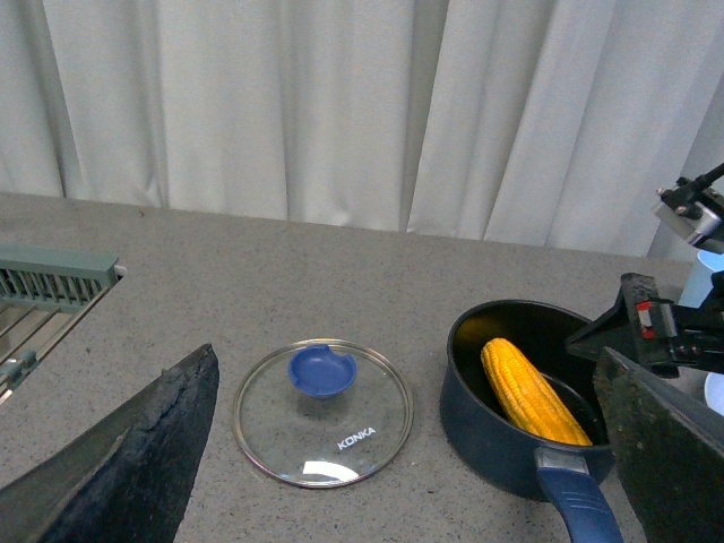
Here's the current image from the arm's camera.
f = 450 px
Input: distance from camera to the surface at 225,49? Tell me briefly.
Output: Close to 0.613 m.
Input: What's the camera depth reading for the surface at 63,258? Tell me briefly.
Output: Estimated at 0.622 m.
Input: What distance separates the surface at 448,29 from the surface at 229,298? Tell me briefly.
Output: Around 0.434 m.
Input: What is the direct line distance between the surface at 225,49 and the surface at 63,258? Tell me briefly.
Output: Just about 0.366 m.
Input: whats closer to the camera the surface at 53,152 or the surface at 229,298
Tell me briefly.
Output: The surface at 229,298, I think.
Input: Between the surface at 448,29 and the surface at 308,166, which is at greater depth? Tell me briefly.
Output: The surface at 308,166.
